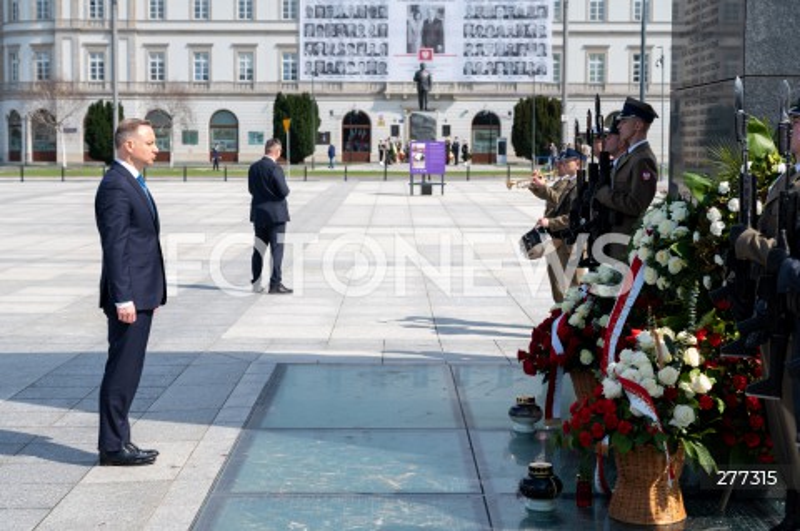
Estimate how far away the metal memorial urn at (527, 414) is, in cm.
797.3
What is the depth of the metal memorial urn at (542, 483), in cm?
627.0
